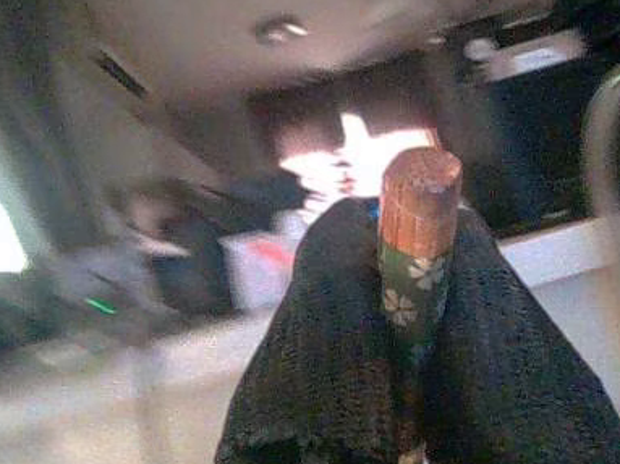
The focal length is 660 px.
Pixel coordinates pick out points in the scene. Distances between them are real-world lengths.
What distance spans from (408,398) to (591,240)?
0.452m

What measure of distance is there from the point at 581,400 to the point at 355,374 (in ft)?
0.072

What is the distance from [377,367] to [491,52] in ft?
2.185

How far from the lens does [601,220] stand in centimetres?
48.2

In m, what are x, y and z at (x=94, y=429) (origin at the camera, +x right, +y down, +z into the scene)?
(-0.162, 0.148, 0.510)

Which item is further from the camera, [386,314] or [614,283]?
[614,283]

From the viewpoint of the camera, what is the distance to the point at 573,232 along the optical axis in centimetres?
48.2

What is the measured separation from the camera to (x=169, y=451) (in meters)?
0.508

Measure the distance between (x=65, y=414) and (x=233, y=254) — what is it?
17.7cm

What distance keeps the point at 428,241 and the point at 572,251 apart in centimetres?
45.6

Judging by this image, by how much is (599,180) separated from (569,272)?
7.9 centimetres

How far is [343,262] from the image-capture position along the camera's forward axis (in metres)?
0.076

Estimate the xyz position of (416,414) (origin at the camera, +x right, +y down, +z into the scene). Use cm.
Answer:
(1.2, 2.1, 7.7)

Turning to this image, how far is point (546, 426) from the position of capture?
60mm

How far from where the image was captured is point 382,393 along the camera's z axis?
6.2cm

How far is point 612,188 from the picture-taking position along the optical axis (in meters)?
0.436

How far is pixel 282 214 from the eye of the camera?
21.98 inches

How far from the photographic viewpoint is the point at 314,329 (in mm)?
68

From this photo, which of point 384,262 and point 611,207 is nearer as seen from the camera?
point 384,262

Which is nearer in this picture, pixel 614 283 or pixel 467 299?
pixel 467 299

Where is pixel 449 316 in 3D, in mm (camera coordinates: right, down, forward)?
(15, 9, 71)
